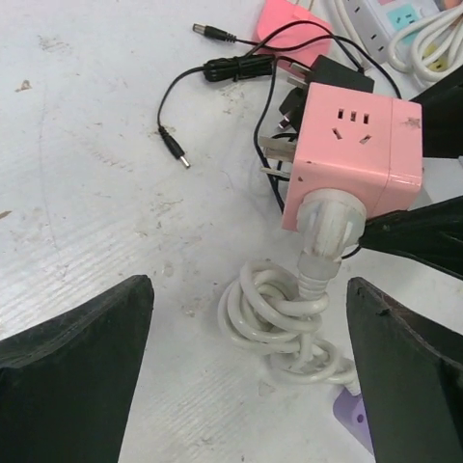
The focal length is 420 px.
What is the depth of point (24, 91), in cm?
28.5
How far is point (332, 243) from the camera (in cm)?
19.1
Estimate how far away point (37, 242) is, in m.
0.271
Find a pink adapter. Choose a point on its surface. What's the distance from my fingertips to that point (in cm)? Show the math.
Where the fingertips would meet: at (247, 284), depth ≈ 14.9 cm
Pink adapter: at (359, 149), depth ≈ 19.1 cm
Forward = object depth - fingertip depth = 19.1 - 14.9 = 4.2 cm
Right of the fingertips ≈ 5.0 cm
Down from the fingertips ≈ -5.7 cm
Straight-line distance = √(forward² + right² + down²) = √(4.2² + 5.0² + (-5.7)²) = 8.7 cm
